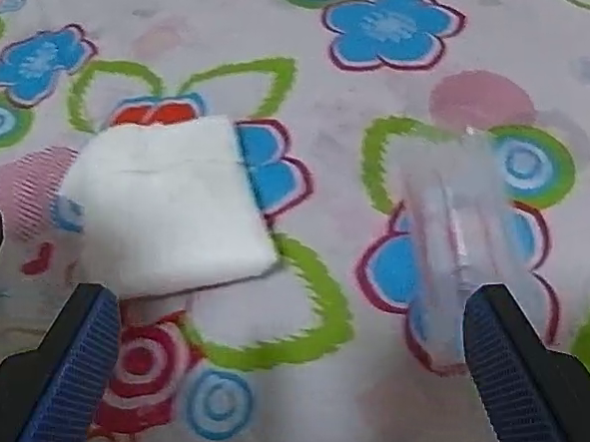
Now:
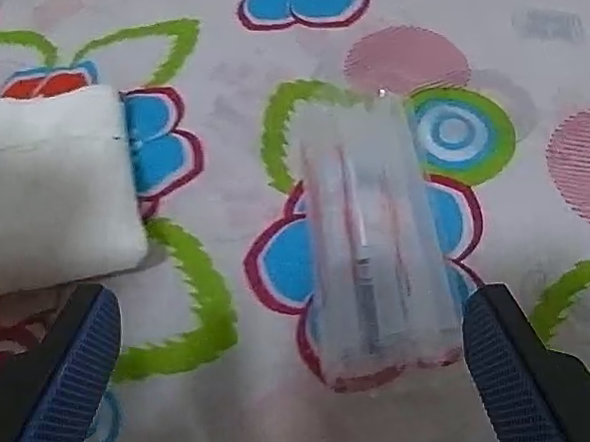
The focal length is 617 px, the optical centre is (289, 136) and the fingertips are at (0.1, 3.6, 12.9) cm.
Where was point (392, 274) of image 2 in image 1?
[487, 280]
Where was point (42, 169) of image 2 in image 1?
[171, 188]
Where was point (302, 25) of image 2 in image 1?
[388, 67]
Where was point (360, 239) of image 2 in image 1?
[460, 252]
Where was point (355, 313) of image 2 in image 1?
[457, 311]
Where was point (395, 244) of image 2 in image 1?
[490, 256]
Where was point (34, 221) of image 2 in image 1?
[168, 233]
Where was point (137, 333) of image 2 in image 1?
[263, 330]
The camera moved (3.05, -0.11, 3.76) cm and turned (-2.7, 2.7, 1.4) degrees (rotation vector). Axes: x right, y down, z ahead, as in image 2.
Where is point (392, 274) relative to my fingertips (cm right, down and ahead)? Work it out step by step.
Same point in image 1: (487, 280)
Lens distortion: too large to triangulate
Depth ≈ 16.3 cm
Right of the camera ≈ 2.8 cm
Down from the camera ≈ 3.8 cm
From the fingertips = (right, down, depth) - fingertips = (2.8, 3.8, 16.3) - (0.1, 3.6, 12.9) = (2.7, 0.2, 3.4) cm
Between the fingers? no
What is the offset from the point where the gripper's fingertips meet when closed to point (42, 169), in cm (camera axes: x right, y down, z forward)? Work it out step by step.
Same point in image 1: (171, 188)
Lens distortion: too large to triangulate
Depth ≈ 20.8 cm
Right of the camera ≈ -8.8 cm
Down from the camera ≈ 1.2 cm
From the fingertips = (right, down, depth) - fingertips = (-8.8, 1.2, 20.8) - (0.1, 3.6, 12.9) = (-8.9, -2.4, 7.9) cm
Between the fingers? no
